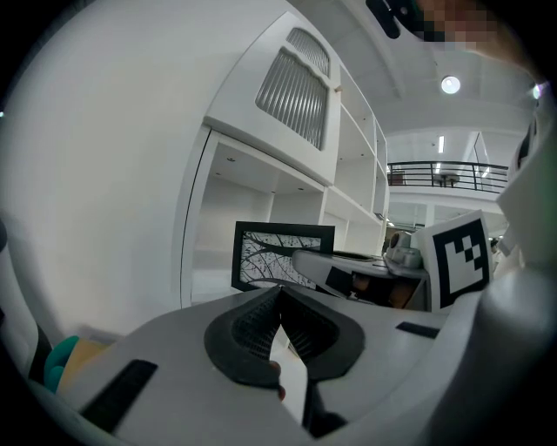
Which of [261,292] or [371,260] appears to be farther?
[371,260]

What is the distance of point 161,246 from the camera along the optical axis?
0.453 ft

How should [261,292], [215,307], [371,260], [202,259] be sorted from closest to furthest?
1. [215,307]
2. [261,292]
3. [371,260]
4. [202,259]

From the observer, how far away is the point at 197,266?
0.26 meters

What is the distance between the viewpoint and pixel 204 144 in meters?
0.15

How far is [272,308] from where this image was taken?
0.297 feet

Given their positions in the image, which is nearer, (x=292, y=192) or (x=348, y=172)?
(x=292, y=192)

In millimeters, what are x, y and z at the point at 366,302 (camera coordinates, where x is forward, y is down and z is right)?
(89, 68, 74)

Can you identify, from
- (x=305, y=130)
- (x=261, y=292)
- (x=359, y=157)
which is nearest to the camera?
(x=261, y=292)

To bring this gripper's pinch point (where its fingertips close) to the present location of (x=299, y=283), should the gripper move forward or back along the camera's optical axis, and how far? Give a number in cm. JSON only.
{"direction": "forward", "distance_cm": 4.2}

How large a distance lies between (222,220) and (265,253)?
280 millimetres

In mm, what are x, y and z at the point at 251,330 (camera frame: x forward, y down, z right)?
(68, 68, -18)

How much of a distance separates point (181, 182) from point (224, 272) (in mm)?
210

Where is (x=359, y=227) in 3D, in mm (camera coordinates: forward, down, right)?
(858, 38, 578)

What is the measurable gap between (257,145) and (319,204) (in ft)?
0.67

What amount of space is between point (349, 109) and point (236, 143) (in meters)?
0.81

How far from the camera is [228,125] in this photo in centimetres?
15.2

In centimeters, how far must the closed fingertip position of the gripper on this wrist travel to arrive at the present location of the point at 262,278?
7.7

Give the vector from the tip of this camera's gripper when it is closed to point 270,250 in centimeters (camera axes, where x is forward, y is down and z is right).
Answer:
(6.5, -1.5, -2.0)

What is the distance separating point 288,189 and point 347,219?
62.7 cm

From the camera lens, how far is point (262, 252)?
180 mm

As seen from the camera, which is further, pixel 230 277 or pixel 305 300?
pixel 230 277

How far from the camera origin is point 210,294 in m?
0.18

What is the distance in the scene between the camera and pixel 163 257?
0.457 feet

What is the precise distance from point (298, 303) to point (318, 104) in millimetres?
405

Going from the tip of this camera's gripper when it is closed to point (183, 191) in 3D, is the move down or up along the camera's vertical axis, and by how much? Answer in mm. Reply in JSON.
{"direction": "up", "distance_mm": 94}

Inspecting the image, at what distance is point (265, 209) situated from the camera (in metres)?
0.48
